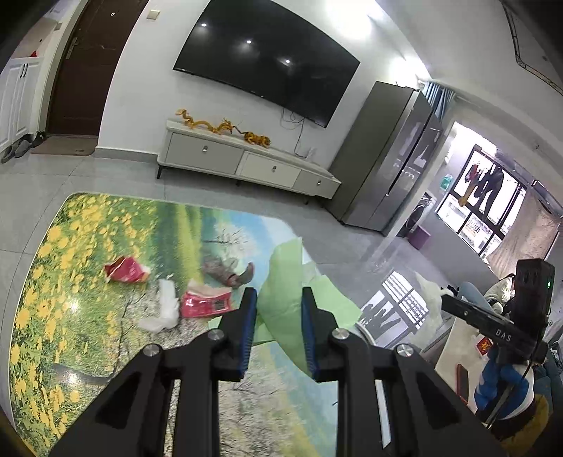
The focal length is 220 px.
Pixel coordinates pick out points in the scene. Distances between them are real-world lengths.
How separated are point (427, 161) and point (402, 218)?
2.982 ft

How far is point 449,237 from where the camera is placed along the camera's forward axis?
3.033m

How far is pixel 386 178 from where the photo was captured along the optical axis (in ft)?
6.858

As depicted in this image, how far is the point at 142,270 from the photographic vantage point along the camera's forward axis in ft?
0.852

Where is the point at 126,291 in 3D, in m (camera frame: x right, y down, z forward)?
(-0.216, 0.078, 0.244)

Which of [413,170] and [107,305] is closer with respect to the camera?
[107,305]

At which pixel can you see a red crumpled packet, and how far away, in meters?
(125, 269), 0.246 meters

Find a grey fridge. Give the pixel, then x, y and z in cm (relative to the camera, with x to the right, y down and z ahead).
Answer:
[383,158], at (105.0, -79.0, 189.0)

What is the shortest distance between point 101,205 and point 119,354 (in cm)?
32.1

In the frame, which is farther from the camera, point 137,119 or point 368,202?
point 368,202

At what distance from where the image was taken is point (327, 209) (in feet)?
8.117

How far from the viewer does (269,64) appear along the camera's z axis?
1.361 metres

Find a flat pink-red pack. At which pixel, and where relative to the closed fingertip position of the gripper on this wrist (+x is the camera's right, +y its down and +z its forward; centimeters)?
[206,302], offset (-10.1, 5.6, 15.0)

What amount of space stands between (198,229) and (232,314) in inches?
14.58

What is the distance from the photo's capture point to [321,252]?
1.605 m

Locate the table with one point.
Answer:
(70, 316)

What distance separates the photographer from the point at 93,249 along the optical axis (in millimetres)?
259

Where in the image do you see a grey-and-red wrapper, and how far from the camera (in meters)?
(239,280), 0.338 meters

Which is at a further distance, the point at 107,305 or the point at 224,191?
the point at 224,191

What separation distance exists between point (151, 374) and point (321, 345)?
63 mm

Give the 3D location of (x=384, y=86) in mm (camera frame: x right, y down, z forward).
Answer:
(1188, -1701, 1784)

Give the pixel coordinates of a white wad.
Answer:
(163, 309)

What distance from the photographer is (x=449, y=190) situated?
10.103 feet
